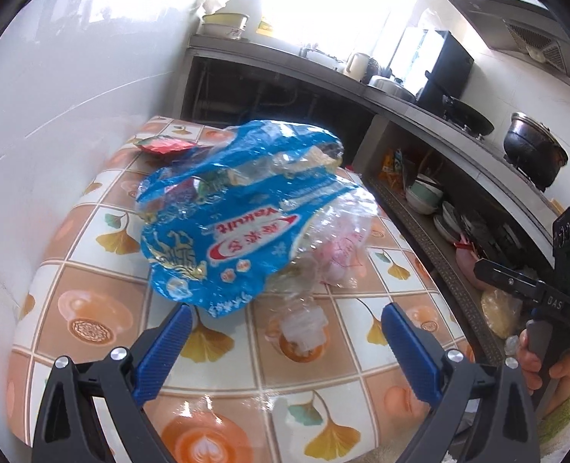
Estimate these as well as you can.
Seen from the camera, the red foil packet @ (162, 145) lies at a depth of 13.2 inches.
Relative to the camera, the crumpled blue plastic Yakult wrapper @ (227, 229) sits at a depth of 7.4 inches.
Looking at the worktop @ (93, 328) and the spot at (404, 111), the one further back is the spot at (404, 111).
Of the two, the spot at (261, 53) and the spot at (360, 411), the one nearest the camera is the spot at (360, 411).
